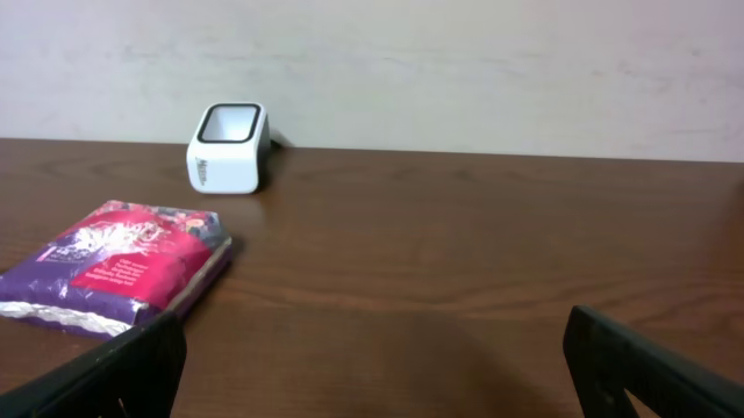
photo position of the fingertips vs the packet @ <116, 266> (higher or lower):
lower
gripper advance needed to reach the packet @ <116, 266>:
15.8 cm
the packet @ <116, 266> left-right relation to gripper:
left
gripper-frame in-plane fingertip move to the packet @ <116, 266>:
18.5 cm left, 8.2 cm down
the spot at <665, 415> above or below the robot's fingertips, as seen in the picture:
below
